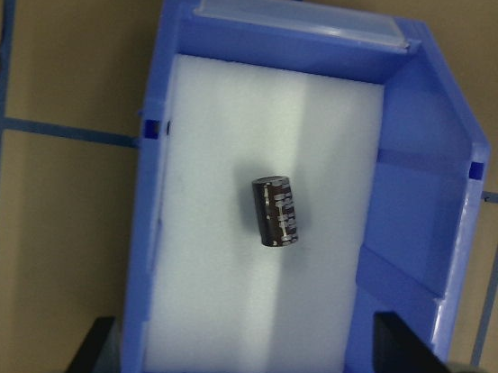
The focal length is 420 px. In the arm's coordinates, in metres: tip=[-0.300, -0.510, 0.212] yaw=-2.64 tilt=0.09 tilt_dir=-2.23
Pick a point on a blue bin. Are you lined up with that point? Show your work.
Blue bin: pixel (435, 149)
Where the gripper would land: (208, 225)
Gap right in the image ≈ 0.156 m
Gap up in the image ≈ 0.063 m
Image right, in the arm's axes = (cos(yaw), sin(yaw)) = (cos(-2.64), sin(-2.64)) = (-0.877, -0.481)
Image up, in the arm's axes = (-sin(yaw), cos(yaw)) = (0.481, -0.877)
Move = gap right × image right + gap up × image up = 0.156 × (-0.877, -0.481) + 0.063 × (0.481, -0.877) = (-0.107, -0.130) m
New position = tip + move = (-0.300, -0.510) + (-0.107, -0.130) = (-0.407, -0.640) m
Distance to move = √((-0.107)² + (-0.130)²) = 0.168 m
Lined up (within 0.02 m)? 0.168 ≥ 0.02, so no
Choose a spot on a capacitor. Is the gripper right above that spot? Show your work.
Capacitor: pixel (273, 192)
Where the gripper would land: (208, 225)
Gap right in the image ≈ 0.052 m
Gap up in the image ≈ 0.030 m
Image right, in the arm's axes = (cos(yaw), sin(yaw)) = (cos(-2.64), sin(-2.64)) = (-0.877, -0.481)
Image up, in the arm's axes = (-sin(yaw), cos(yaw)) = (0.481, -0.877)
Move = gap right × image right + gap up × image up = 0.052 × (-0.877, -0.481) + 0.030 × (0.481, -0.877) = (-0.031, -0.051) m
New position = tip + move = (-0.300, -0.510) + (-0.031, -0.051) = (-0.331, -0.561) m
Distance to move = √((-0.031)² + (-0.051)²) = 0.060 m
Lined up (within 0.02 m)? 0.060 ≥ 0.02, so no
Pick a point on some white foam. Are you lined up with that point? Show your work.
White foam: pixel (244, 308)
Where the gripper would land: (208, 225)
Gap right in the image ≈ 0.031 m
Gap up in the image ≈ -0.075 m
Image right, in the arm's axes = (cos(yaw), sin(yaw)) = (cos(-2.64), sin(-2.64)) = (-0.877, -0.481)
Image up, in the arm's axes = (-sin(yaw), cos(yaw)) = (0.481, -0.877)
Move = gap right × image right + gap up × image up = 0.031 × (-0.877, -0.481) + (-0.075) × (0.481, -0.877) = (-0.063, 0.051) m
New position = tip + move = (-0.300, -0.510) + (-0.063, 0.051) = (-0.363, -0.459) m
Distance to move = √((-0.063)² + 0.051²) = 0.081 m
Lined up (within 0.02 m)? 0.081 ≥ 0.02, so no
